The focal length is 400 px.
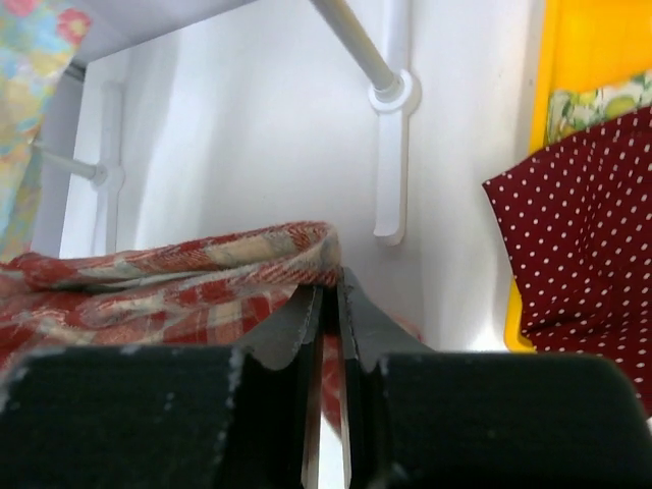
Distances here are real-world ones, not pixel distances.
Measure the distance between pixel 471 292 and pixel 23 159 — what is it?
1.810 ft

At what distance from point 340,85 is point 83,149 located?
57.1 cm

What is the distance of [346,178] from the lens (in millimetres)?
534

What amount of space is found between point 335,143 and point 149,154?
36.9 centimetres

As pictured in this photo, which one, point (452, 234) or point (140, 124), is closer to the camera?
point (452, 234)

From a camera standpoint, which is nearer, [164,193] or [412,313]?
[412,313]

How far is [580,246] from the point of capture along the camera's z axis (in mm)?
347

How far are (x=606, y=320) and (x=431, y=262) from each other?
0.179 m

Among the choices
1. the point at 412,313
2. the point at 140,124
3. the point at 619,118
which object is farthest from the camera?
the point at 140,124

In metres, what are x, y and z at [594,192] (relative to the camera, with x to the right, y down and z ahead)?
(0.239, -0.045, 0.348)

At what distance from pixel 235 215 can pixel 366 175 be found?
0.681 feet

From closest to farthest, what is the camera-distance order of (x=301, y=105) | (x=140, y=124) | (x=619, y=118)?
1. (x=619, y=118)
2. (x=301, y=105)
3. (x=140, y=124)

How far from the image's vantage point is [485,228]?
0.445m

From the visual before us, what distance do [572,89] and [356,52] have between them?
0.230 meters

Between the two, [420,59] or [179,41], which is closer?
[420,59]

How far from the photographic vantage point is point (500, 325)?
417 mm

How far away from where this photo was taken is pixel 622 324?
32.8cm

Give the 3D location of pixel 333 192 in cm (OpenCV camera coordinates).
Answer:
(1.2, -6.9, 53.8)

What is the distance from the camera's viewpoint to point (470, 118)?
48.1 cm

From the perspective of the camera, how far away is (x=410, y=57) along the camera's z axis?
0.532 metres

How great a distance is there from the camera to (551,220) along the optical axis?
0.352 m

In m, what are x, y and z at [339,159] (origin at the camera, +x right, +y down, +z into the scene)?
(0.021, -0.115, 0.545)

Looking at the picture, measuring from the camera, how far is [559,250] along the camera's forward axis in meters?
0.349
